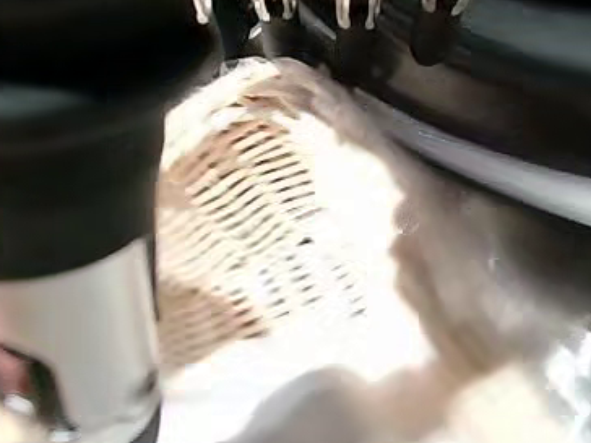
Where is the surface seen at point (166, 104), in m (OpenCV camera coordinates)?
(-0.016, -0.014, 0.061)

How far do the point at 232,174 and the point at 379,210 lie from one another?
57mm

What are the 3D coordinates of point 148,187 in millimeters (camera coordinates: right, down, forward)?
(-20, -5, 70)

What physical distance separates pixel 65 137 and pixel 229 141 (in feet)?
0.45

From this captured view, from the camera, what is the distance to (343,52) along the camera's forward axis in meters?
0.17

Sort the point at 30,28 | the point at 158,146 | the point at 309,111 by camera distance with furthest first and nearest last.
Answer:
the point at 309,111 → the point at 158,146 → the point at 30,28

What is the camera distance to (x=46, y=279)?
0.07 m

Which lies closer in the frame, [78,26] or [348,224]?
[78,26]

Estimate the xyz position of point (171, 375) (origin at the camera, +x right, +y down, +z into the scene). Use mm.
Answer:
(-52, 64, 216)

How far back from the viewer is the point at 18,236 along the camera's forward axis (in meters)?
0.06

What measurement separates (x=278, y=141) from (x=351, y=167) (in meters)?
0.03

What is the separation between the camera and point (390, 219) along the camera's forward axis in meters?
0.19

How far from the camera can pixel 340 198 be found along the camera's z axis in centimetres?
19.6

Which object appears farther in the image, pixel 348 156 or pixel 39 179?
pixel 348 156

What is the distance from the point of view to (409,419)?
194mm

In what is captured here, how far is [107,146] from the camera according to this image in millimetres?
61

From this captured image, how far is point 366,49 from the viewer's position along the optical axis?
0.17m

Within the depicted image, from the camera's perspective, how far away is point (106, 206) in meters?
0.07

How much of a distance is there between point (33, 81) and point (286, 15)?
0.371 feet

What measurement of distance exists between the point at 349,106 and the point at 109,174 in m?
0.13

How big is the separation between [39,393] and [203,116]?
126mm

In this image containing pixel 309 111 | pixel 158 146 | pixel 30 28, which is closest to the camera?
pixel 30 28
